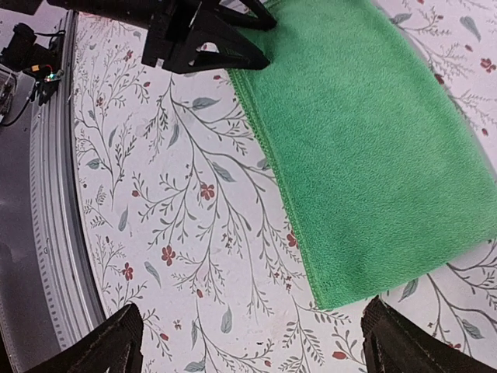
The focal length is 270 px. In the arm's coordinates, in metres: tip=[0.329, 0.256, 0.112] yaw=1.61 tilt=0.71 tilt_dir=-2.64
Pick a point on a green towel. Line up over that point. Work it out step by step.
Green towel: pixel (387, 186)
Spot straight below the gripper: (302, 275)
Error right in the picture ≈ 0.065 m
Error up in the picture ≈ 0.062 m
Picture right, in the arm's axes = (cos(yaw), sin(yaw)) = (cos(1.61), sin(1.61)) = (-0.039, 0.999)
Picture up, in the arm's axes = (-sin(yaw), cos(yaw)) = (-0.999, -0.039)
Move = error right × picture right + error up × picture up = 0.065 × (-0.039, 0.999) + 0.062 × (-0.999, -0.039) = (-0.064, 0.063) m
Goal = tip + move = (0.329, 0.256) + (-0.064, 0.063) = (0.265, 0.319) m
Length of the move = √((-0.064)² + 0.063²) = 0.090 m
Lined up before moving (within 0.02 m)? 0.090 ≥ 0.02, so no
